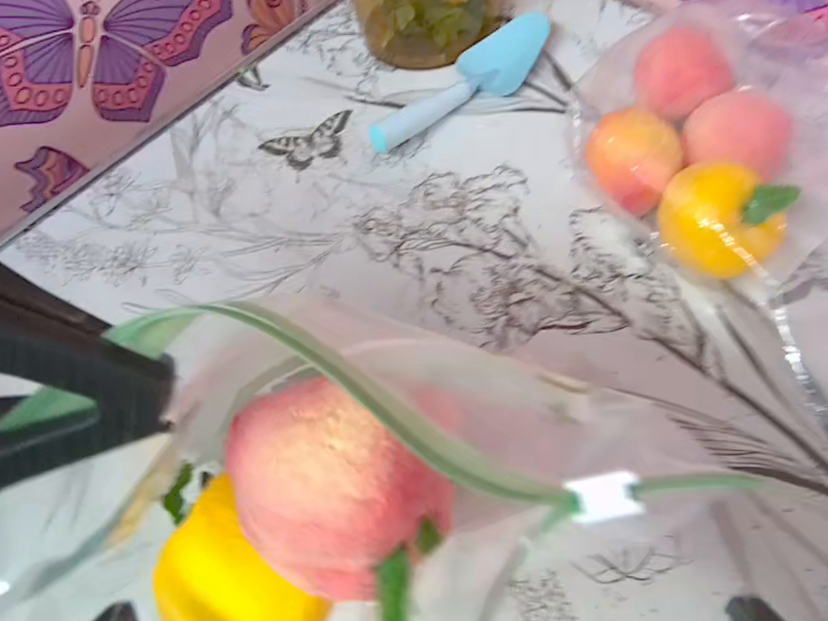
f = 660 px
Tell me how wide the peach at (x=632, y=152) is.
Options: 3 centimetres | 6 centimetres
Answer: 6 centimetres
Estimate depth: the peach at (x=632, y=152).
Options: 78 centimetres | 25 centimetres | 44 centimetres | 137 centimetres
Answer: 44 centimetres
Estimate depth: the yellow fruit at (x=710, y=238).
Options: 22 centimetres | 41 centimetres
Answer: 41 centimetres
